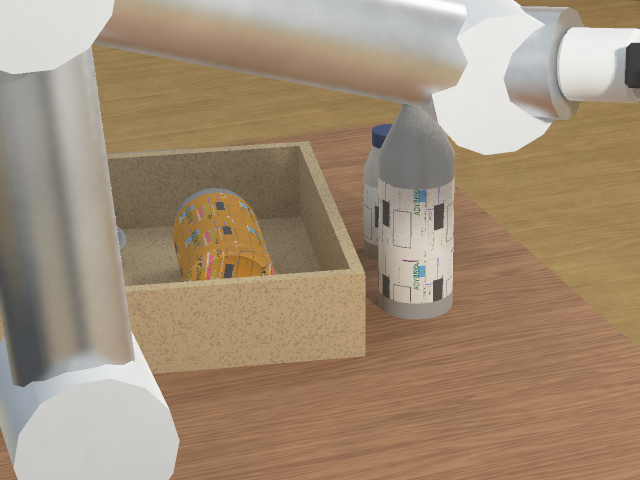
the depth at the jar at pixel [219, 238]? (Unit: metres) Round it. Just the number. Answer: 1.7
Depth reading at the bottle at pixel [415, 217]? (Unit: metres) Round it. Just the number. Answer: 1.7
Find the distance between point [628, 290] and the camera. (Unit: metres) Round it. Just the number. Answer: 3.3
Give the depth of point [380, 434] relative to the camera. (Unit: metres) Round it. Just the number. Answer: 1.5
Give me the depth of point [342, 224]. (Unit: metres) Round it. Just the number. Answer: 1.7
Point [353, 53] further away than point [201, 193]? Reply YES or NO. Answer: NO
